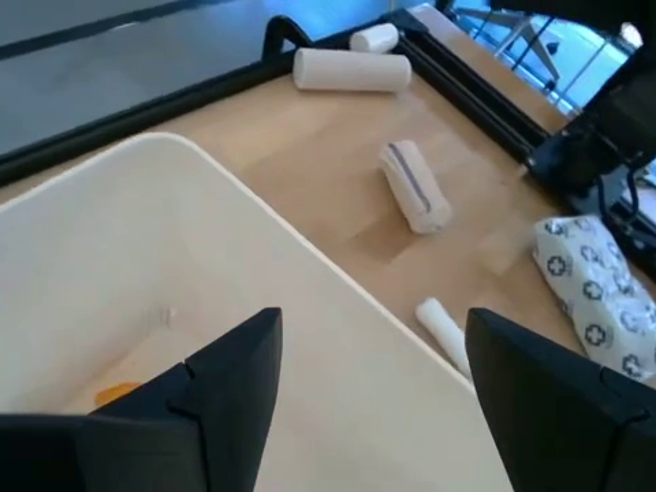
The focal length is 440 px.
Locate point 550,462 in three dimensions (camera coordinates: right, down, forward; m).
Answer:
(0.035, 0.034, 0.069)

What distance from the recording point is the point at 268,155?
0.521 metres

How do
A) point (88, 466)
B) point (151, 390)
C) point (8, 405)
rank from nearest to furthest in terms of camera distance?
point (88, 466) < point (151, 390) < point (8, 405)

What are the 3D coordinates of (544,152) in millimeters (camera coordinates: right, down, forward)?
(301, -130, 620)

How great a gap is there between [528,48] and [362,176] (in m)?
2.291

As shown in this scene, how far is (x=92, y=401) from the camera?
1.104ft

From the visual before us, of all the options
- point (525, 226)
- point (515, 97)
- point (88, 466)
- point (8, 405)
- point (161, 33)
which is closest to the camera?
point (88, 466)

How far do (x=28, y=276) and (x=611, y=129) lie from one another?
596 mm

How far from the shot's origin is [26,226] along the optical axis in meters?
0.208

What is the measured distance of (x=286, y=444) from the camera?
36.4cm

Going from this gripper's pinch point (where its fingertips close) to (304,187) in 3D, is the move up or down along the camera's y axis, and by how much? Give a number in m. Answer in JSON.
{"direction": "up", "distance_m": 0.087}

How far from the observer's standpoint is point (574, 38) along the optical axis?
2.475 m

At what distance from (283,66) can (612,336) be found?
1.670 ft

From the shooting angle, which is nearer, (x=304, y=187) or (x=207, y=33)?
(x=304, y=187)

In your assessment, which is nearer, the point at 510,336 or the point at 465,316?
the point at 510,336

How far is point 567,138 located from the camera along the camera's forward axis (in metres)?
0.622

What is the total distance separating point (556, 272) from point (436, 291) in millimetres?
148

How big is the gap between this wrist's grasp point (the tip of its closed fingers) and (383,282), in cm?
36.9

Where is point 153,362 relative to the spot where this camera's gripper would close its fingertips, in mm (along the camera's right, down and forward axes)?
(-156, 79, 260)

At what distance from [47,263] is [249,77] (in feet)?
1.315

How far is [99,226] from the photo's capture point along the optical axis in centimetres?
25.0

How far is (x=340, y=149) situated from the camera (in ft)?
1.831

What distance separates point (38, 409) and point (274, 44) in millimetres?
535

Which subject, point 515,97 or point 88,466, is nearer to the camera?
point 88,466

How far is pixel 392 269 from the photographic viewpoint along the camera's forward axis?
1.595 feet

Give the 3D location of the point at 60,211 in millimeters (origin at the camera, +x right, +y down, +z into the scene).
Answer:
(-136, -18, 220)

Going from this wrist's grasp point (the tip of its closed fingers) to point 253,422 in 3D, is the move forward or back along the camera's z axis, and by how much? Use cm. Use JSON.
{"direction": "back", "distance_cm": 2.8}
